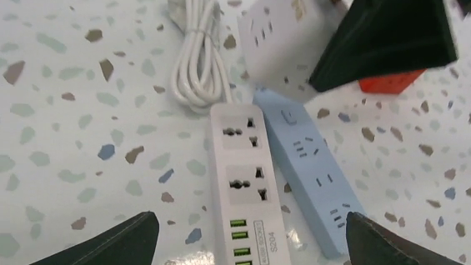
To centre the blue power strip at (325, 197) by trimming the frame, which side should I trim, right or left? Left.
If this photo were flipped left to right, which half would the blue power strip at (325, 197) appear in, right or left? Left.
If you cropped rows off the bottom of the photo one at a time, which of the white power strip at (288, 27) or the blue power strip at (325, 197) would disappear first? The blue power strip.
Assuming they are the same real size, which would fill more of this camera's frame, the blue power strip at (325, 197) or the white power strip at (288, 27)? The white power strip.
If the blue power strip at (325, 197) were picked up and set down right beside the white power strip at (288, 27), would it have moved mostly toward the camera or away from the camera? Toward the camera.
